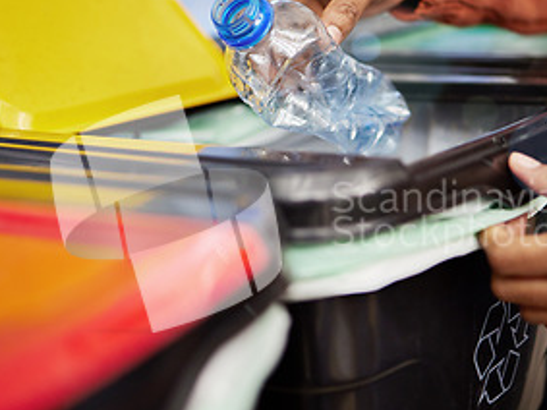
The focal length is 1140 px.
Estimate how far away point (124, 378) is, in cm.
40.3
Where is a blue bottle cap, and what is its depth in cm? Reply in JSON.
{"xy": [242, 18], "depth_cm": 55.3}
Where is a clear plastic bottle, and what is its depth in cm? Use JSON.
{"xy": [306, 74], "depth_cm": 67.5}
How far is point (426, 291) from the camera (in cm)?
52.3
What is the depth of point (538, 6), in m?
0.767
